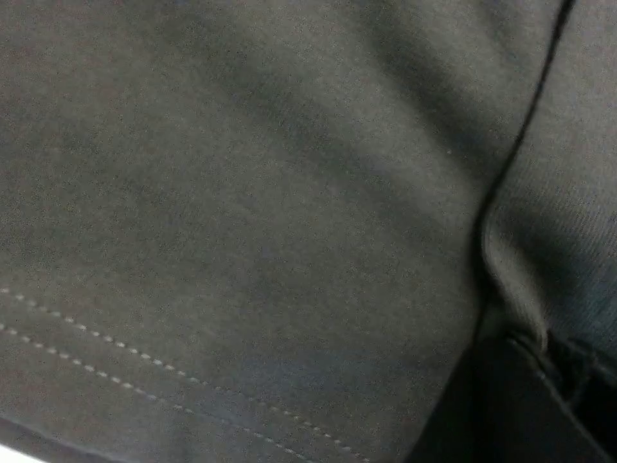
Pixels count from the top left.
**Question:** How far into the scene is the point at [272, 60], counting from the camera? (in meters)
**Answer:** 0.108 m

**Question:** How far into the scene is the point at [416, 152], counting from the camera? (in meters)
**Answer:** 0.113 m

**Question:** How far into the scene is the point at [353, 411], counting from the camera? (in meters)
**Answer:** 0.117 m

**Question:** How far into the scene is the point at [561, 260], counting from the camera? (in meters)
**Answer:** 0.116 m

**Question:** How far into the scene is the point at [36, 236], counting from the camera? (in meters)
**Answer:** 0.109 m

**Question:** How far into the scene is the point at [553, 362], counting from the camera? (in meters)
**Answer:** 0.105 m

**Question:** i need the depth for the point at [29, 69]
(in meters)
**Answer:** 0.107 m

